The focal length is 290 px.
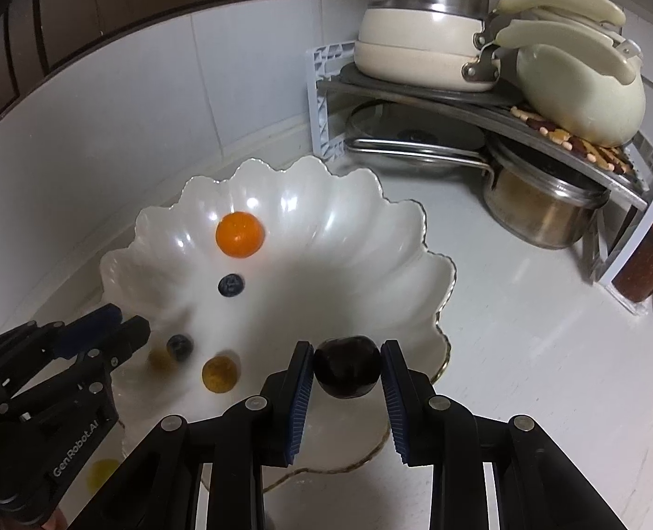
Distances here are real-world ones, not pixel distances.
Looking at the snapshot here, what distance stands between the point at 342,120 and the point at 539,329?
1.142 ft

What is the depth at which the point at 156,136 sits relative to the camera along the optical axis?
26.0 centimetres

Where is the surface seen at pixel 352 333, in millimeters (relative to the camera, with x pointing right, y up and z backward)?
(19, -52, -212)

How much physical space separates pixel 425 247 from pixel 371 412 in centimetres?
11.6

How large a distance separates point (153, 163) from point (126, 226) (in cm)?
8.0

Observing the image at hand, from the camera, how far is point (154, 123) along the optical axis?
24.8 centimetres

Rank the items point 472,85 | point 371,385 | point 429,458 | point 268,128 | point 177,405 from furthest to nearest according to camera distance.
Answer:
1. point 268,128
2. point 472,85
3. point 177,405
4. point 371,385
5. point 429,458

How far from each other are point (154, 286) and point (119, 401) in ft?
0.396

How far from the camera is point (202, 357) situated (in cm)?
20.6

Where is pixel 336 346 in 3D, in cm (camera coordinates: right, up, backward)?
(0.4, -3.2, -11.1)

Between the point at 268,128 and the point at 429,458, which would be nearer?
the point at 429,458

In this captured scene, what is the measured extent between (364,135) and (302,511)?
0.362 meters

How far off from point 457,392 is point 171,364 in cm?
22.2

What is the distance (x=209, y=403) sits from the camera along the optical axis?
0.180m

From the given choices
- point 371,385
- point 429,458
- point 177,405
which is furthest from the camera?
point 177,405

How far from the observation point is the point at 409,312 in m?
0.190

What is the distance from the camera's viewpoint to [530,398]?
0.164 metres

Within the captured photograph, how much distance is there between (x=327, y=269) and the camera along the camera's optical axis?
0.254 metres

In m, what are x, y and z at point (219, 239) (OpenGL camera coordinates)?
(-0.101, 0.024, -0.258)

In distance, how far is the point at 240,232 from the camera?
0.252 m

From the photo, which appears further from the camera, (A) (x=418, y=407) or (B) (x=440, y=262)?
(B) (x=440, y=262)

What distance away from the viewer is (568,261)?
0.245 m

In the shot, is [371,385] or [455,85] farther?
[455,85]
